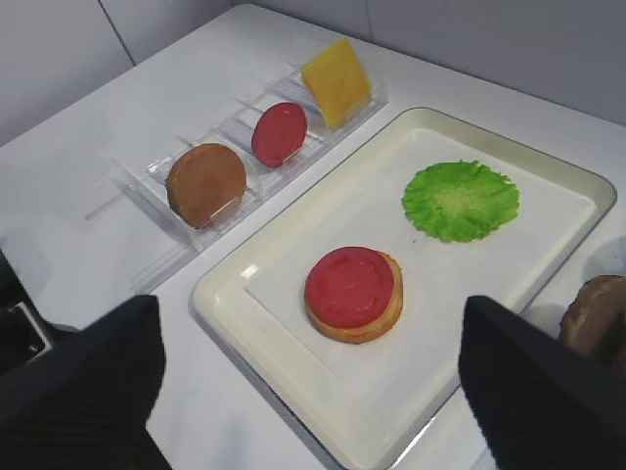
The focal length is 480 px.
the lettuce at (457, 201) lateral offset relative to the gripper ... right by 0.154 m
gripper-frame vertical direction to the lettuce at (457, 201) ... down
